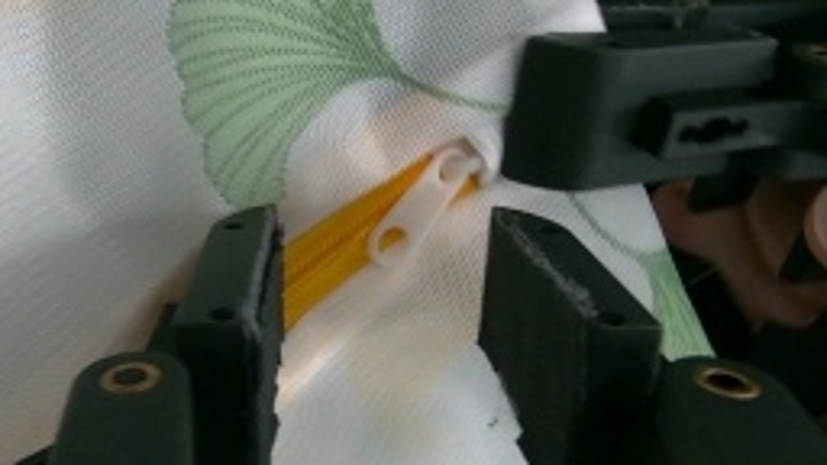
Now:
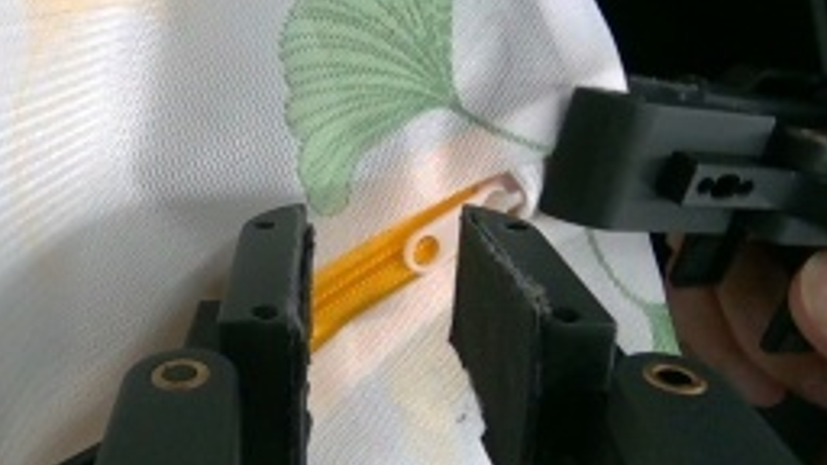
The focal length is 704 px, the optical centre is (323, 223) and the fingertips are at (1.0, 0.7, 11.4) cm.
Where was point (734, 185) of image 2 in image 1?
[725, 127]
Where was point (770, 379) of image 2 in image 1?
[801, 300]
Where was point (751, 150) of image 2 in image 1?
[748, 79]
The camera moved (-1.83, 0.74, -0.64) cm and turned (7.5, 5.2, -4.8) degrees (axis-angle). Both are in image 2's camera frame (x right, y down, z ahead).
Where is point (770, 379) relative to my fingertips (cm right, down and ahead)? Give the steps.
Match in image 1: (801, 300)
Lens distortion: small
With the camera's turn undone = (801, 300) rotated by (-7.5, -5.2, 4.8) degrees = (712, 425)
Disparity in x = 712 - 770 = -58 px
Pixels from centre = 712 - 323 = 389 px
Depth = (focal length · move right - pixels from centre · move ahead) / disparity = (704 · (-1.83) - 389 · (-0.64)) / (-58) = (-1288.32 - (-248.96)) / (-58) = -1039.36 / (-58) = 17.9 cm
Right of the camera = (x - centre x) · depth / focal length = (770 - 323) · 17.9 / 704 = 11.4 cm
Down from the camera = (y - centre y) · depth / focal length = (379 - 223) · 17.9 / 704 = 4.0 cm
Offset = (right, down, depth) - fingertips = (11.4, 4.0, 17.9) - (1.0, 0.7, 11.4) = (10.4, 3.3, 6.5) cm
Between the fingers? no
